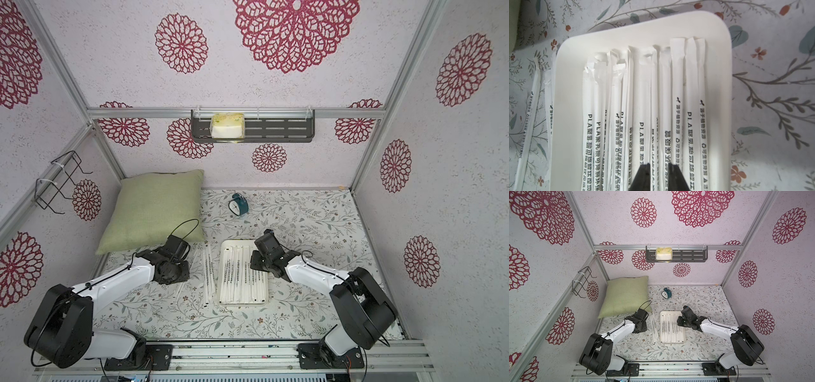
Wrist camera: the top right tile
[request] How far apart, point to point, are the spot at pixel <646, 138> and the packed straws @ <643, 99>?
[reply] 1.6 inches
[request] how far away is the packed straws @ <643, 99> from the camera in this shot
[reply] 6.5 inches
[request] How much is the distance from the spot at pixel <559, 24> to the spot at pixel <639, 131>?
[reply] 8.4 inches
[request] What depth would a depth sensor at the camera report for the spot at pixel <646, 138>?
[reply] 6.4 inches
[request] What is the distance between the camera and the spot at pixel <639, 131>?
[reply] 6.5 inches
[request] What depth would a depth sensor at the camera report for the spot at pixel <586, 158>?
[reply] 7.3 inches
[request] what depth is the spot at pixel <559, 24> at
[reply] 9.1 inches
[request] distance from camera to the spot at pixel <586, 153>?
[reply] 7.2 inches
